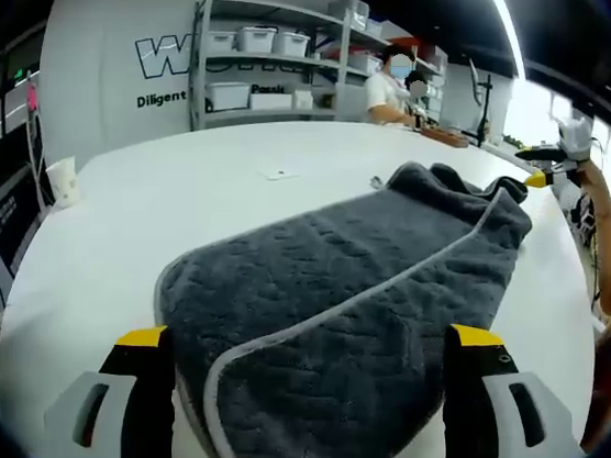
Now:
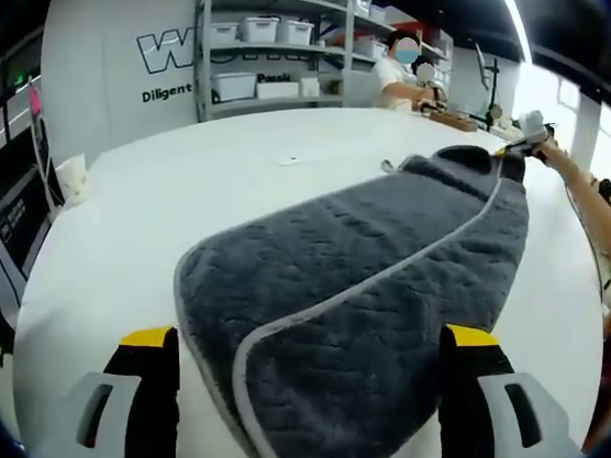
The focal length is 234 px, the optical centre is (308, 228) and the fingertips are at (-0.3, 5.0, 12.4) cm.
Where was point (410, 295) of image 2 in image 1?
[391, 318]
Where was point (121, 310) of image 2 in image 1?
[103, 318]
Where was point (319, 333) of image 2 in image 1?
[293, 356]
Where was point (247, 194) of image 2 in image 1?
[233, 208]
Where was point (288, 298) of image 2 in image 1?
[266, 317]
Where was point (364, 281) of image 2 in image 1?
[343, 302]
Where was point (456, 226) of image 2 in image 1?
[444, 246]
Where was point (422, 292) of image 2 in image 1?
[403, 316]
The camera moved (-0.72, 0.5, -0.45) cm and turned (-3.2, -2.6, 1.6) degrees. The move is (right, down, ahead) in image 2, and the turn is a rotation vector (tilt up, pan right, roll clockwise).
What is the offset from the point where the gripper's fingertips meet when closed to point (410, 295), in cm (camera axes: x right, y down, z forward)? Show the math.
In image 1: (391, 318)
Lens distortion: too large to triangulate
Depth: about 15.8 cm
Right of the camera: about 7.6 cm
Down from the camera: about 5.0 cm
Offset = (right, down, depth) - fingertips = (7.6, 5.0, 15.8) - (-0.3, 5.0, 12.4) = (7.9, 0.0, 3.4) cm
Is that point where the fingertips would close? no
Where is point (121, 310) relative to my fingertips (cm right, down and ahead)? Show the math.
In image 1: (103, 318)
Lens distortion: too large to triangulate
Depth: about 13.8 cm
Right of the camera: about -15.4 cm
Down from the camera: about 6.7 cm
Offset = (right, down, depth) - fingertips = (-15.4, 6.7, 13.8) - (-0.3, 5.0, 12.4) = (-15.1, 1.7, 1.4) cm
Is that point where the fingertips would close? no
